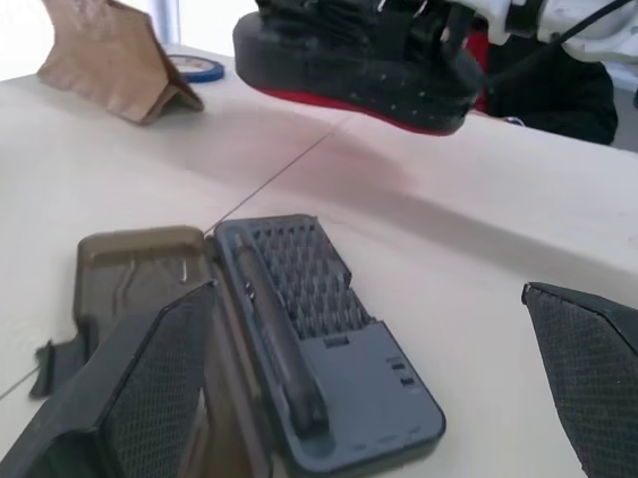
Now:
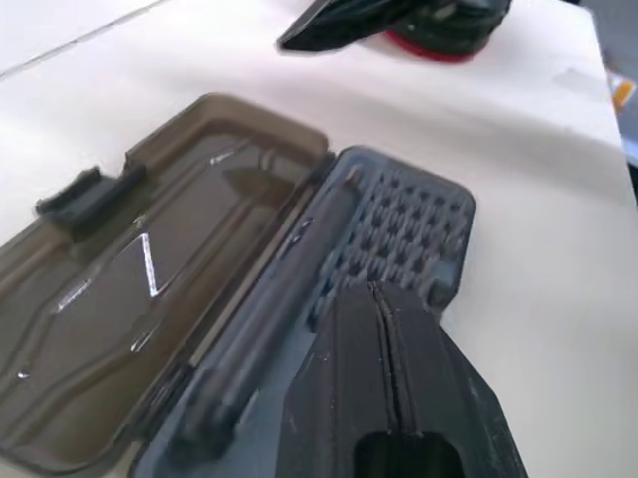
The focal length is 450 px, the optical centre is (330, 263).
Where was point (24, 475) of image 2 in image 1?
out of view
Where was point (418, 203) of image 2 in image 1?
moved
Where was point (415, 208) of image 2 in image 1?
moved
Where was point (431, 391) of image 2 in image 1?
on the gripper
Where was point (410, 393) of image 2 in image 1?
on the gripper
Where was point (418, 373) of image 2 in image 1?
on the gripper
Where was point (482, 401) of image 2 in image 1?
on the gripper
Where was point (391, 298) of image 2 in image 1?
on the gripper
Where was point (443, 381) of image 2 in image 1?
on the gripper
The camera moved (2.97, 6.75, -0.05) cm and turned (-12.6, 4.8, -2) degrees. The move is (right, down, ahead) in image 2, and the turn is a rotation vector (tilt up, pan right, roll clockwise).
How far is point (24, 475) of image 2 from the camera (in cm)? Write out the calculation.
Match in image 1: out of view, so can't triangulate
Estimated depth ≈ 13.4 cm
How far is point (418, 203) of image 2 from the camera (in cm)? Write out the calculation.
Match in image 1: it moved, so can't triangulate
Estimated depth ≈ 22.9 cm
